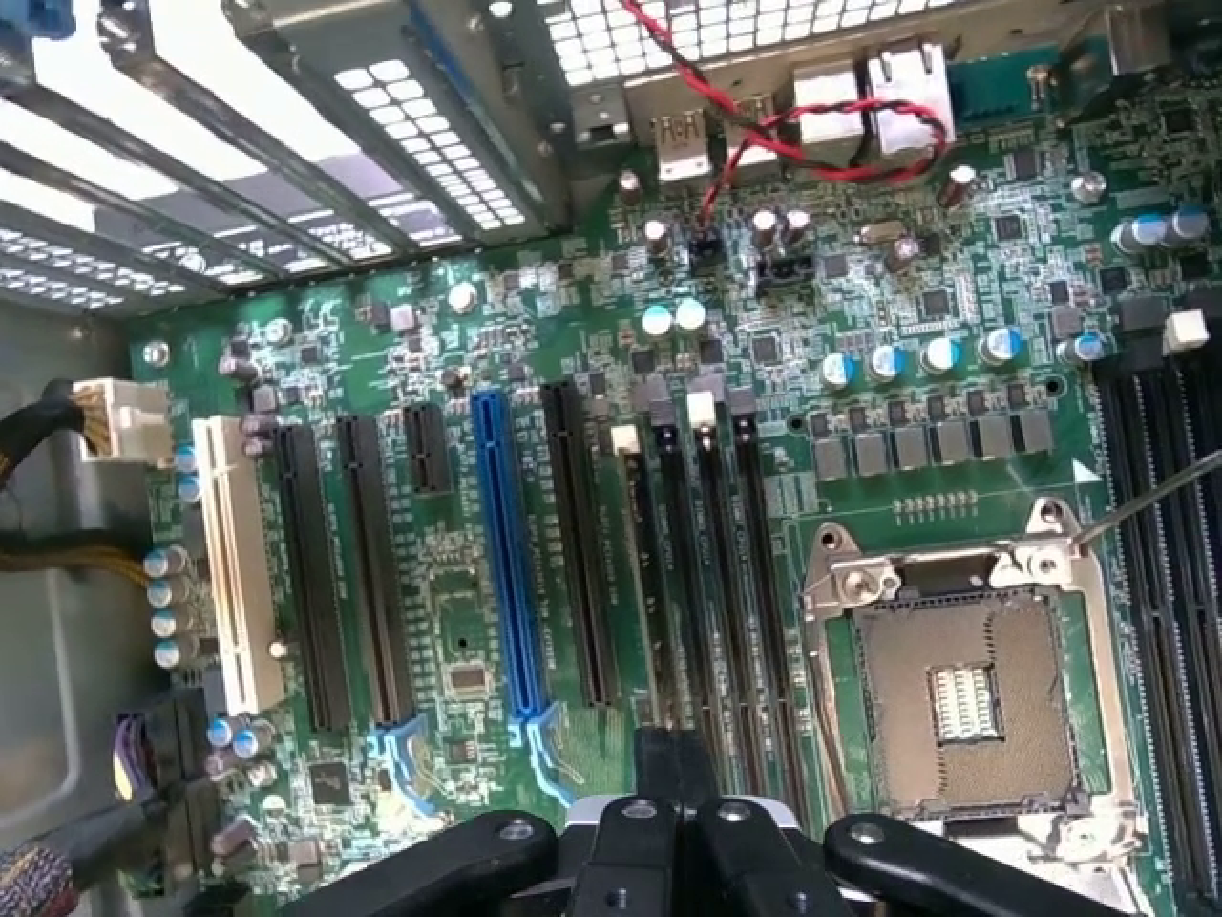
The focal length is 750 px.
check: width of the empty processor socket < 0.1 metres? Answer yes or no.
Answer: yes
Find the depth of the motherboard.
Answer: Maybe 0.200 metres.
